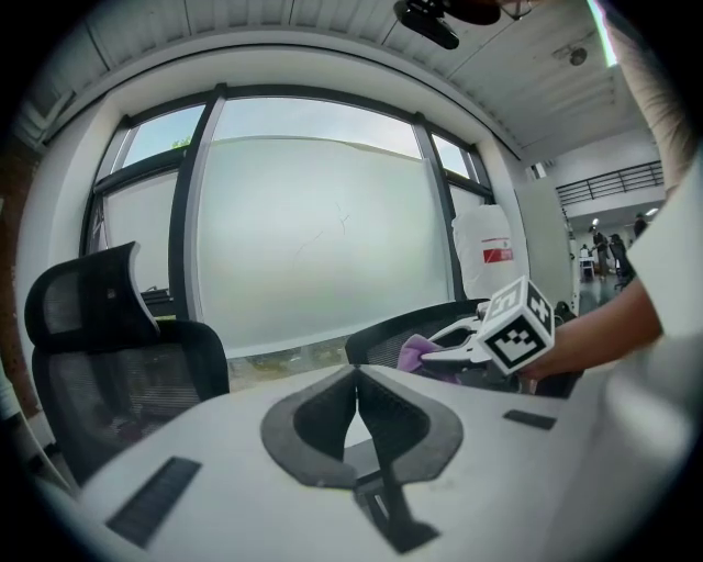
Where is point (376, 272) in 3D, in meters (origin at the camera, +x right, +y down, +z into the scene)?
(0.139, -0.053, 0.991)

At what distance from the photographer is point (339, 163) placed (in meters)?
0.93

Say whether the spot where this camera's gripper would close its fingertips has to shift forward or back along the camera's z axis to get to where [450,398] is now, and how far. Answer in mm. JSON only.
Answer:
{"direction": "back", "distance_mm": 52}

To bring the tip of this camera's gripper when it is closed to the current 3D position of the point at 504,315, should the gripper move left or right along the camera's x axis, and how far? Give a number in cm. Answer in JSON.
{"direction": "right", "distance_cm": 15.2}

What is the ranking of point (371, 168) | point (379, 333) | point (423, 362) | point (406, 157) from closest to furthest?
point (423, 362)
point (379, 333)
point (371, 168)
point (406, 157)

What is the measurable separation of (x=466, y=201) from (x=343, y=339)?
1670 mm

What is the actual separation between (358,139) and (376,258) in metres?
0.91

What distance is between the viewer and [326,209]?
897mm

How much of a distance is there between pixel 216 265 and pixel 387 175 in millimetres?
1200

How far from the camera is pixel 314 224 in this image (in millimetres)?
872

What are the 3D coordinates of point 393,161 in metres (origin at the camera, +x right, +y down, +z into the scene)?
(0.306, -0.905, 1.073)

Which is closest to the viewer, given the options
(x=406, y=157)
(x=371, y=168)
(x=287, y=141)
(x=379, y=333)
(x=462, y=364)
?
(x=462, y=364)

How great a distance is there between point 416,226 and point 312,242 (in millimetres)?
743

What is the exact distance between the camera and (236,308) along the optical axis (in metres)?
0.73

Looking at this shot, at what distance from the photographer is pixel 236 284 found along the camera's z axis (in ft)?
2.40

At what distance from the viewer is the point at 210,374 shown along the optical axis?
18.6 centimetres

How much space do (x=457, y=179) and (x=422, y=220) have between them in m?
0.66

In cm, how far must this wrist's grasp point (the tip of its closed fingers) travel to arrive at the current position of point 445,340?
22.8

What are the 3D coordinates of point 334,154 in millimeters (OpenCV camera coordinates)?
(-121, -829, 917)

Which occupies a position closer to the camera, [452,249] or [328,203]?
[328,203]

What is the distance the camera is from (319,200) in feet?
2.90

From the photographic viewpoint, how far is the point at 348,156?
950mm

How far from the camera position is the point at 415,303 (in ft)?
3.58

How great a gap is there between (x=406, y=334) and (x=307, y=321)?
610 mm

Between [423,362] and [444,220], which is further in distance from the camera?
[444,220]

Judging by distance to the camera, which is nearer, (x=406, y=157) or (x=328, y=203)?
(x=328, y=203)

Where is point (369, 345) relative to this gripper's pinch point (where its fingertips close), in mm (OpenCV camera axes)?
(26, 80, 223)
